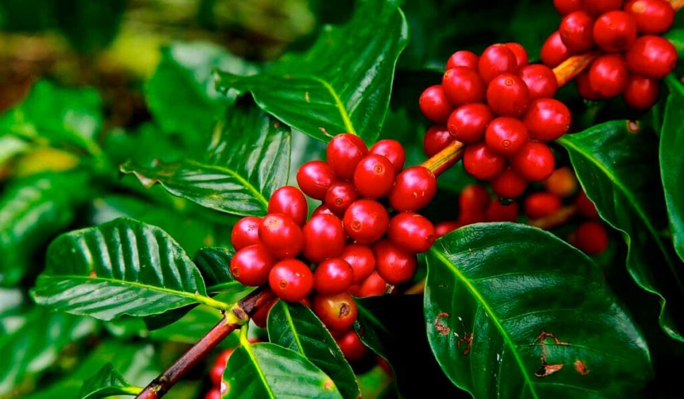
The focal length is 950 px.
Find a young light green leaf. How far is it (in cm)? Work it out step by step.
Location: (119, 273)
Edge pixels: (44, 272), (201, 276)
Span in pixels = sqrt((201 - 44)^2 + (276 - 272)^2) = 157 px
Real span ≈ 4.8 cm
Distance from the camera = focal length * real span / span in pixels = 950 * 4.8 / 157 = 29.0 cm
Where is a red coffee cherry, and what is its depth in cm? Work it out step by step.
Location: (322, 238)
Edge pixels: (313, 262), (332, 215)
Span in pixels = sqrt((332 - 313)^2 + (262 - 215)^2) = 51 px
Real span ≈ 1.4 cm
Distance from the camera = focal length * real span / span in pixels = 950 * 1.4 / 51 = 26.1 cm
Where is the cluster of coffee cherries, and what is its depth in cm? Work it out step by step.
Location: (339, 234)
Edge pixels: (255, 316), (421, 166)
Span in pixels = sqrt((421 - 255)^2 + (316 - 166)^2) = 224 px
Real span ≈ 6.5 cm
Distance from the camera = focal length * real span / span in pixels = 950 * 6.5 / 224 = 27.6 cm
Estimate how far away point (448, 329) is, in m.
0.269
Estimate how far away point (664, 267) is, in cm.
29.4
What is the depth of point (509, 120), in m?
0.279
